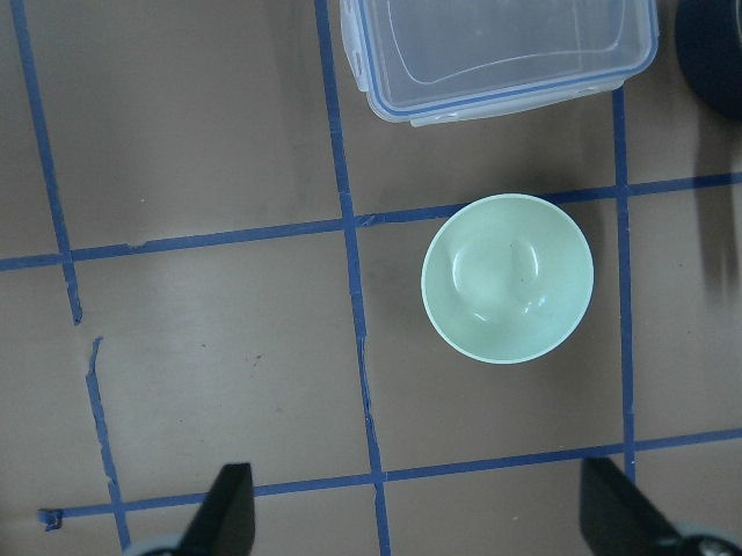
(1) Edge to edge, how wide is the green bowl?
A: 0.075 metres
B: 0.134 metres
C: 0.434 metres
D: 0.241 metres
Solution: B
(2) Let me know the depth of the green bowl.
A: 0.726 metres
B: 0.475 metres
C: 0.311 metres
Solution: B
